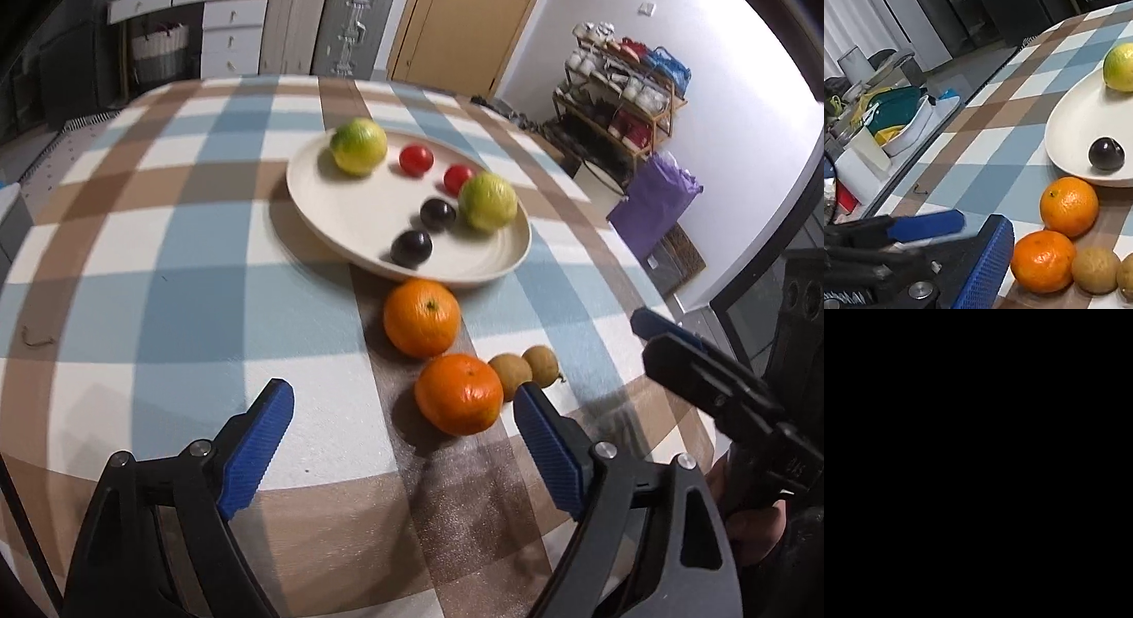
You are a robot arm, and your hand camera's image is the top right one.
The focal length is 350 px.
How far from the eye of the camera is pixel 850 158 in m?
0.822

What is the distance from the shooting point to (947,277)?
3.75 inches

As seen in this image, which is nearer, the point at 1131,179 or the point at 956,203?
the point at 1131,179

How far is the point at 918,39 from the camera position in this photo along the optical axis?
3.502 meters

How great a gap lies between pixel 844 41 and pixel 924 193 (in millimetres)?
3548

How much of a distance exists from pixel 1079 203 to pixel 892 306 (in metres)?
0.157

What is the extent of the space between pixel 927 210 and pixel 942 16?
3.009m

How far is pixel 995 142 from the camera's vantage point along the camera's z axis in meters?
0.419

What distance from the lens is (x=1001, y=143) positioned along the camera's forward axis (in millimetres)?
407

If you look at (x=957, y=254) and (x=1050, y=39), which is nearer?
(x=957, y=254)

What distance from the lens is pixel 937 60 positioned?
356.3 cm

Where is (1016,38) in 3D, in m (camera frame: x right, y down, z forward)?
(0.262, -0.883, 2.553)

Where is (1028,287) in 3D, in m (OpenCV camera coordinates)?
(0.025, 0.079, 0.196)

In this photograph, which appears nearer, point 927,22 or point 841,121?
point 841,121

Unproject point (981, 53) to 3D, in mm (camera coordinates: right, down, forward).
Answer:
(-9, -891, 3044)

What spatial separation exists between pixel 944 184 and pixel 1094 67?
0.239 m

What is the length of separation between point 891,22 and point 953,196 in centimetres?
363.2

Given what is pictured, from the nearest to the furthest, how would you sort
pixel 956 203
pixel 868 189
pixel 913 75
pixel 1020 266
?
pixel 1020 266
pixel 956 203
pixel 868 189
pixel 913 75

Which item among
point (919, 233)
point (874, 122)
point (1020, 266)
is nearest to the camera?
point (1020, 266)

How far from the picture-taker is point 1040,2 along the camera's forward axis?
217.8 cm

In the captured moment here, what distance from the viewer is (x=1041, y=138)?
0.360 meters

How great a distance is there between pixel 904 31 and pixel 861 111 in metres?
2.747

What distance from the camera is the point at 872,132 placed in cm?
98.5
